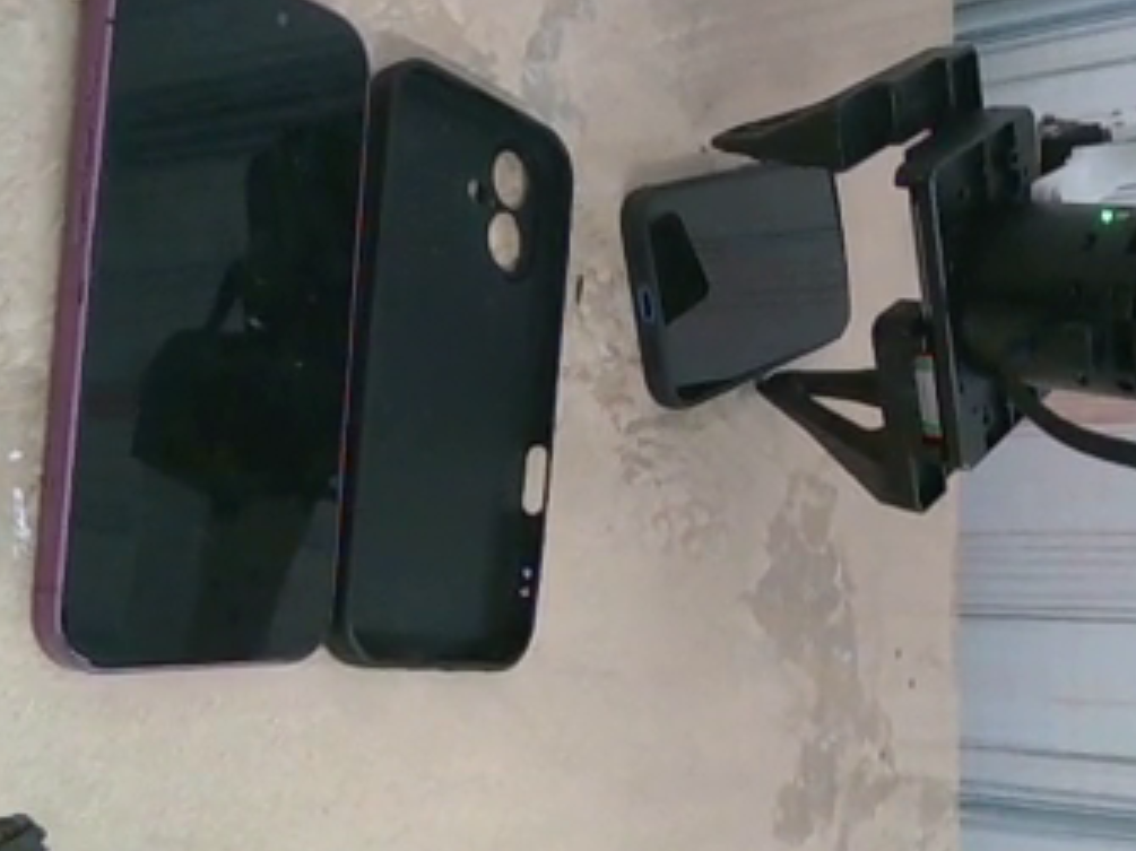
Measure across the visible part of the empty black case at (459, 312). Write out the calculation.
True size ≈ 15.2 cm
Opposite edges: (433, 667), (476, 86)
Size in the image = √((476 − 433)² + (667 − 86)²) = 583 px
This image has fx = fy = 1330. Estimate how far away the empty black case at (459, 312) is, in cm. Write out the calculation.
Depth = focal length × true size ÷ size in the image = 1330 × 15.2 ÷ 583 = 34.7 cm
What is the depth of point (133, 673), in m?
0.260
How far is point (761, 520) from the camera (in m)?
0.498
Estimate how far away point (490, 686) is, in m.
0.356
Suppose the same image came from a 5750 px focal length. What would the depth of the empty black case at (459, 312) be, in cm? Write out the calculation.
Depth = focal length × true size ÷ size in the image = 5750 × 15.2 ÷ 583 = 149.9 cm
